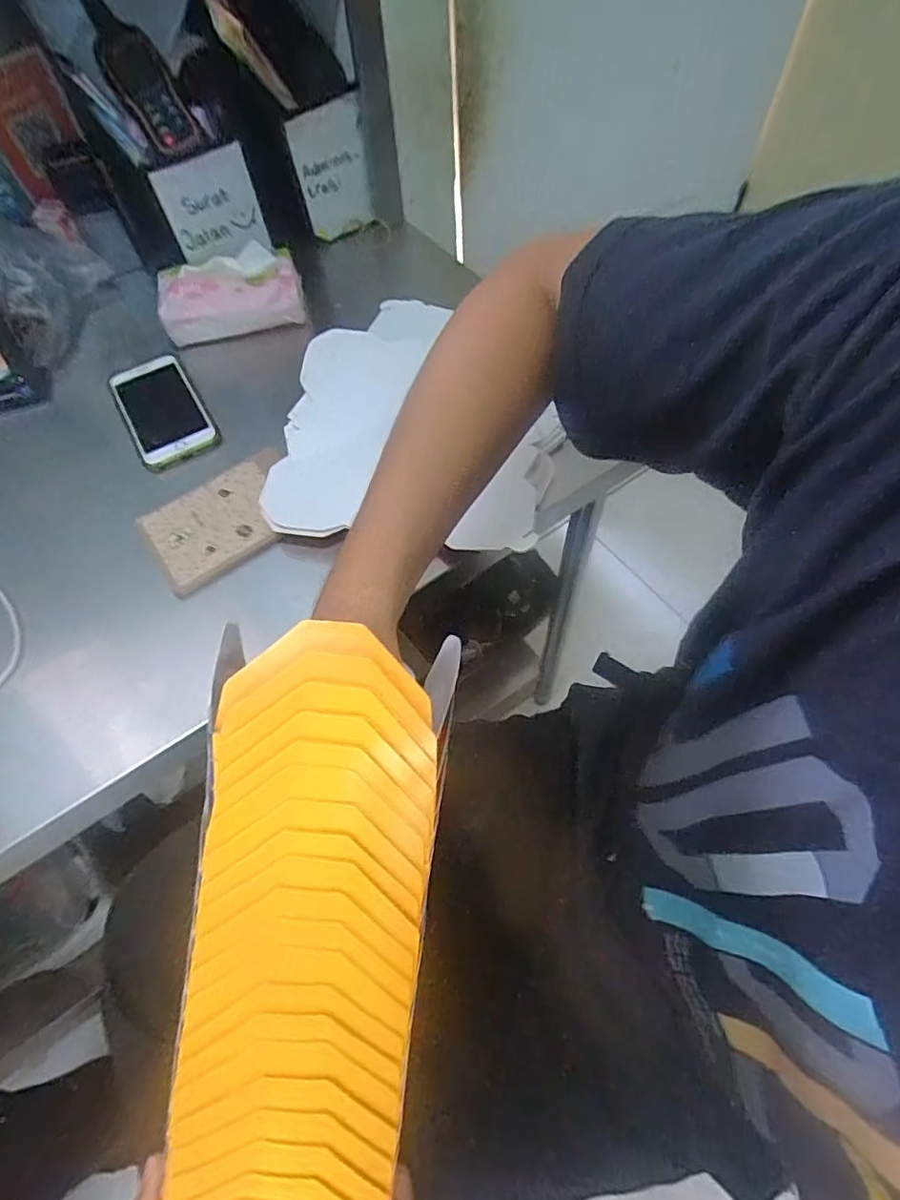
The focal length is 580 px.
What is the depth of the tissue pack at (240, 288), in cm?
66.3
